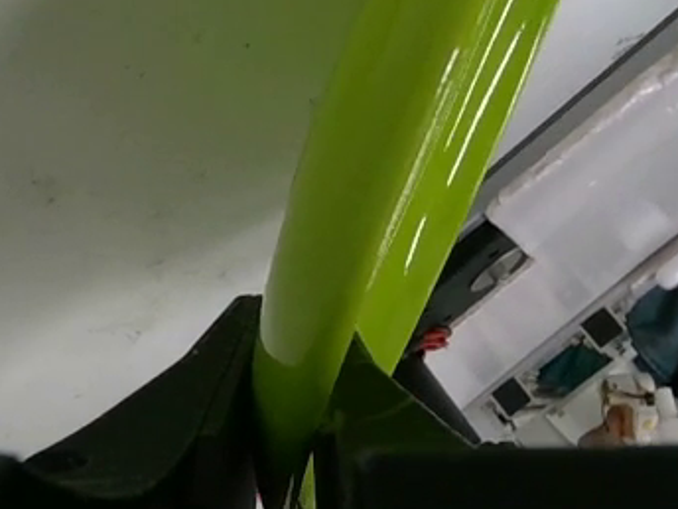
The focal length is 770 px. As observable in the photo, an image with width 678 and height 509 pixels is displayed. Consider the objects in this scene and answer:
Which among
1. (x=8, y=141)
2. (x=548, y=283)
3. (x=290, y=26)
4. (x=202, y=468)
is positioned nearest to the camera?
(x=202, y=468)

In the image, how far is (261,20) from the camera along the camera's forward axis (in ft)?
0.474

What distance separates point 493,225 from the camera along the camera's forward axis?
34.3 centimetres

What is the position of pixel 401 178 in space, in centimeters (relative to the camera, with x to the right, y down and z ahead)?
(0.7, -0.8, 8.5)

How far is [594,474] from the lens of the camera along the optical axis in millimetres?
34

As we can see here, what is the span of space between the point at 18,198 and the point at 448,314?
0.285m

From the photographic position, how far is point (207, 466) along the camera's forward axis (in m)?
0.072

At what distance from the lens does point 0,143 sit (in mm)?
130

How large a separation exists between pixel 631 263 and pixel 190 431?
0.671 m

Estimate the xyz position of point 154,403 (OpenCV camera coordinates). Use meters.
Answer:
(-0.022, 0.018, 0.093)

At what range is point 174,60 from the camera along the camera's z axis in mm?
139

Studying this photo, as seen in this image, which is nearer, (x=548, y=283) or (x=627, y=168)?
(x=627, y=168)

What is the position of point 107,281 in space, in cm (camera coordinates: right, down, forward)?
(-5.7, 0.6, 18.7)

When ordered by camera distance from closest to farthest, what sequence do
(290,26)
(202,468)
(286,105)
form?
1. (202,468)
2. (290,26)
3. (286,105)

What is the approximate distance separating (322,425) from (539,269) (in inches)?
15.52

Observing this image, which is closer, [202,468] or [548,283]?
[202,468]

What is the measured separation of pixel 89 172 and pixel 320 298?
3.08 inches

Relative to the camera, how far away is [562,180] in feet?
1.102

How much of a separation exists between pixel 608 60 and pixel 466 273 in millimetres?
132

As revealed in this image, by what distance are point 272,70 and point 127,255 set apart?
0.059m

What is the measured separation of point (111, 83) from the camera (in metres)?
0.134

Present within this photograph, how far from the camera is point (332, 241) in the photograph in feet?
0.290
